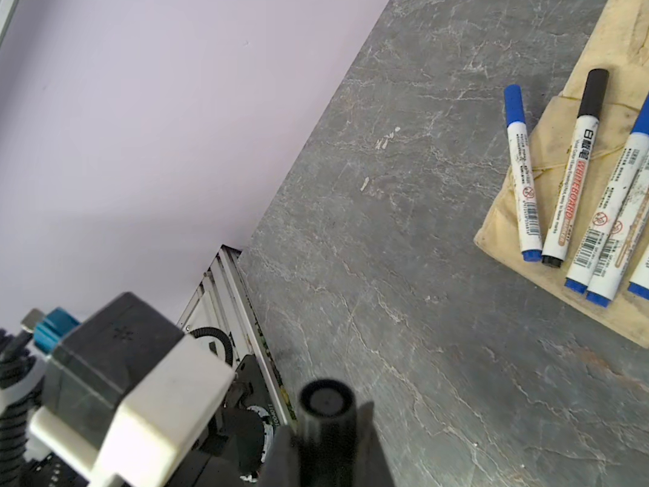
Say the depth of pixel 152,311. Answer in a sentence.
Pixel 152,311 is at a depth of 13.3 cm.
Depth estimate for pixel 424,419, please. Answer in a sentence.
The depth of pixel 424,419 is 34.1 cm.
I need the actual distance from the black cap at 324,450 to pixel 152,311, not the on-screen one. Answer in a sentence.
distance from the black cap at 324,450 to pixel 152,311 is roughly 7.7 cm
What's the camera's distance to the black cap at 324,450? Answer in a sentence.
The distance between the lens and the black cap at 324,450 is 8.2 cm.
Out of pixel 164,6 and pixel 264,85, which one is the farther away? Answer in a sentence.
Of pixel 164,6 and pixel 264,85, the one with the larger depth is pixel 264,85.
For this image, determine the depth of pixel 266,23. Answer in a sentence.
Pixel 266,23 lies at roughly 54.2 cm from the camera.
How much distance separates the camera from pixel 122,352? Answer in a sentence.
From the viewpoint of this photo, pixel 122,352 is 12.0 cm away.
